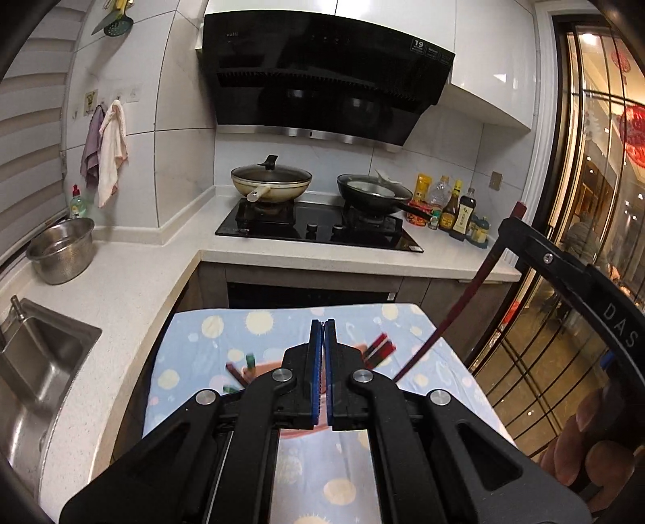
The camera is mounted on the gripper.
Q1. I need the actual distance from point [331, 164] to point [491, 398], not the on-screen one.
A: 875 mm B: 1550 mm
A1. B

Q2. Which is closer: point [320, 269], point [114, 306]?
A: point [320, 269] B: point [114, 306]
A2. B

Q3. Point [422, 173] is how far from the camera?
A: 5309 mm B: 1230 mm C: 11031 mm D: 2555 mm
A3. B

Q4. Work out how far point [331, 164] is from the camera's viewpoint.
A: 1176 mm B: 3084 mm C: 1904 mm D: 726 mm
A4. A

